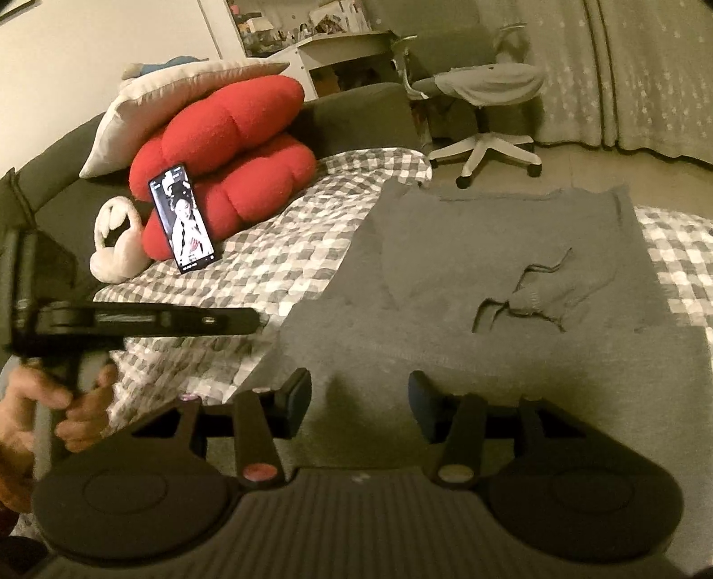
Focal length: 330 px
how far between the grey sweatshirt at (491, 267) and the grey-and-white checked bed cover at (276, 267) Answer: 0.216 m
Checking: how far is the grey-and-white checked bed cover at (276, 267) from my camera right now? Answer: 0.342 m
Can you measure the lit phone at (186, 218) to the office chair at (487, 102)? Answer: 1.048 m
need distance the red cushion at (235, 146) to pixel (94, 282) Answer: 0.435 m
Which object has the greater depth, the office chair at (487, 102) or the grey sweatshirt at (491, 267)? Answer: the office chair
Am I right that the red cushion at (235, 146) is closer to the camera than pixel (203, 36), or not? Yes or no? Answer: yes
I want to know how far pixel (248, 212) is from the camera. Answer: 0.477 m
